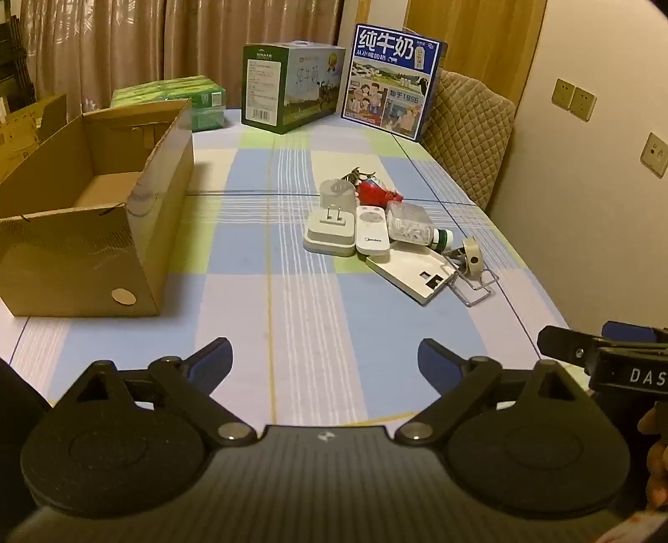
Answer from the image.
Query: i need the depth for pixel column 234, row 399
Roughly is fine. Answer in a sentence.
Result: Pixel column 234, row 399 lies at roughly 0.23 meters from the camera.
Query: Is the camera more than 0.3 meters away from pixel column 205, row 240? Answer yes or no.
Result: Yes
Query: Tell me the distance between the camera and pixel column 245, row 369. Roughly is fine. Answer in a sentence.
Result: In this image, the depth of pixel column 245, row 369 is roughly 0.25 meters.
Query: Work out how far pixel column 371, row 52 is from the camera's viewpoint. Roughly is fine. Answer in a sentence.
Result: The camera depth at pixel column 371, row 52 is 0.65 meters.
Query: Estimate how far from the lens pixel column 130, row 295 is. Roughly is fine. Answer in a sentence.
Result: In camera coordinates, pixel column 130, row 295 has a depth of 0.25 meters.
